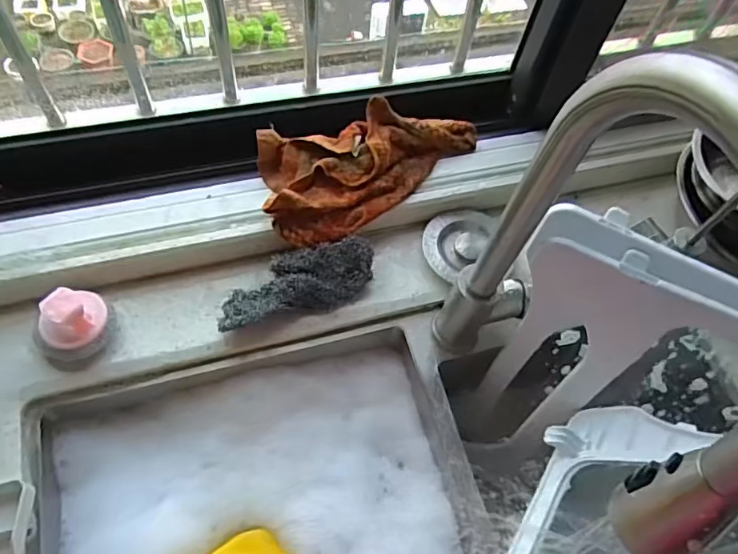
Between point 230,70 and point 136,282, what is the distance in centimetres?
27.5

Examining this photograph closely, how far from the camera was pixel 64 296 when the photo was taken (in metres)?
0.512

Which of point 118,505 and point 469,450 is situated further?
point 469,450

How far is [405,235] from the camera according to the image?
0.633 meters

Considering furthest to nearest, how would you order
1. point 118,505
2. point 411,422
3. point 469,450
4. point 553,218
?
point 469,450, point 411,422, point 118,505, point 553,218

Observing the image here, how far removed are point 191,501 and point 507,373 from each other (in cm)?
35.0

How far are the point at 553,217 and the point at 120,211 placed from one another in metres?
0.434

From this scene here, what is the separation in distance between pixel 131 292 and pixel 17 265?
0.348 ft

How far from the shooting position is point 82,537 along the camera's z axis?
0.511 meters

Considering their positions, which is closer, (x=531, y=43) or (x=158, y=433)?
(x=158, y=433)

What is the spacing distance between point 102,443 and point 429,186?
0.444 meters

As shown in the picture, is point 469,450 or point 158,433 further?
point 469,450

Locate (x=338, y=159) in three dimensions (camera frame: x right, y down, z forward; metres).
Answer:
(-0.033, -0.128, 0.598)

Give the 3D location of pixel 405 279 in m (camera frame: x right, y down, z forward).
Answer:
(0.041, 0.003, 0.614)

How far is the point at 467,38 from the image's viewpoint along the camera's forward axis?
70.4 cm

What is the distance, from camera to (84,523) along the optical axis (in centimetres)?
51.7

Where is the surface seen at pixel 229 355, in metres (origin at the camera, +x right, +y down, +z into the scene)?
(-0.145, 0.082, 0.567)

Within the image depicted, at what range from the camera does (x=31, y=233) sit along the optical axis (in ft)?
1.819

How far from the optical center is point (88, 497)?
52.9 centimetres

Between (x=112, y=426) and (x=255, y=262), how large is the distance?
8.74 inches

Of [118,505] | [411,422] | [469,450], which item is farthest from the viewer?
[469,450]

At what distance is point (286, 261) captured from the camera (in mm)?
575

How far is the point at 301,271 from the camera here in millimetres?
564
